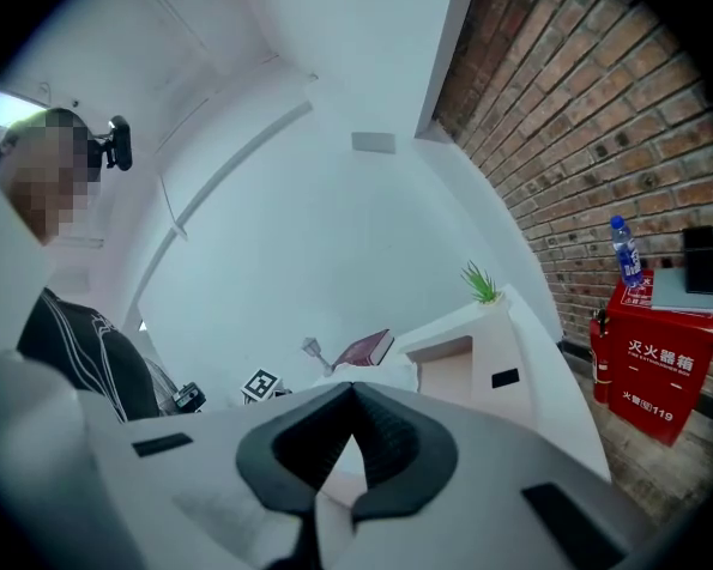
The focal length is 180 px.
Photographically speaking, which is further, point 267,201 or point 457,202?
point 267,201

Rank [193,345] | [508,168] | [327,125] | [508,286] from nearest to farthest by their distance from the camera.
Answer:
[508,286] → [508,168] → [327,125] → [193,345]

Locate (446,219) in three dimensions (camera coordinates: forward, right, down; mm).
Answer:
(804, 437, -319)

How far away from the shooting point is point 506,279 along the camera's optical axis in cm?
69.0

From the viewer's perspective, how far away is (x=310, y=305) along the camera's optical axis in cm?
90.6

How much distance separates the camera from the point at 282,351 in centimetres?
93.1

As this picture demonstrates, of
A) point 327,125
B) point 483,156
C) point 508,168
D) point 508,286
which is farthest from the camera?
point 327,125

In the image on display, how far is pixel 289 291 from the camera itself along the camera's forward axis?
35.94 inches

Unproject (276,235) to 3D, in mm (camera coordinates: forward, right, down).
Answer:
(910, -430, -268)

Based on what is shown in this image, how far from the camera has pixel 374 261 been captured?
0.874 m

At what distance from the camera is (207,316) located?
96.5 centimetres

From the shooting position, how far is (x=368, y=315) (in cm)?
88.4

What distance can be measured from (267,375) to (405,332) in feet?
2.304

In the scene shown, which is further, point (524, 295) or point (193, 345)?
point (193, 345)

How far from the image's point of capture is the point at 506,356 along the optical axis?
0.574 ft

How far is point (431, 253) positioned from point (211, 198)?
4.552 feet

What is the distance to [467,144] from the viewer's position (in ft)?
1.976

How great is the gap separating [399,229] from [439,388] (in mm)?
744

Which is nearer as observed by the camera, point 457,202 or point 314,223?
point 457,202

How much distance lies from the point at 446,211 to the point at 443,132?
1.273 feet

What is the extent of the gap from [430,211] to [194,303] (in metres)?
1.541

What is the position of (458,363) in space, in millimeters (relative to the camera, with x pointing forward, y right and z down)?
(299, 192, 147)

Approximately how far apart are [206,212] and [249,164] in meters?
0.420
